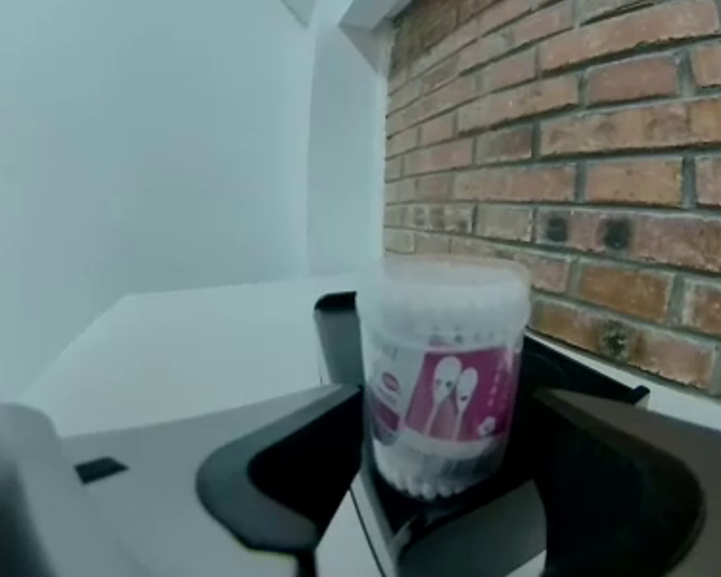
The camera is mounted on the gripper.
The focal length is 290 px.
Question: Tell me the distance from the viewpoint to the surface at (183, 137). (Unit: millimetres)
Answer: 661 millimetres

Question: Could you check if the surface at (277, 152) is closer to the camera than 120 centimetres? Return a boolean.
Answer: true

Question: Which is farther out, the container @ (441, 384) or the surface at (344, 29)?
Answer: the surface at (344, 29)

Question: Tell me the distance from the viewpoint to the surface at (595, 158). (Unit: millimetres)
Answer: 227 millimetres

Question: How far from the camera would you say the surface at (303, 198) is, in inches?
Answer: 27.6 inches

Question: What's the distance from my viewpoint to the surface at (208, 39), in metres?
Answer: 0.604 metres

